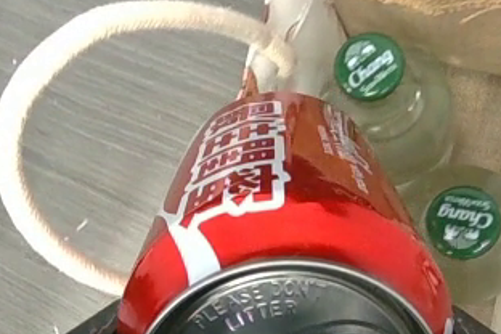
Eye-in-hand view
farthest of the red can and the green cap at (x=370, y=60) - the green cap
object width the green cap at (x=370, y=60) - 2.6 centimetres
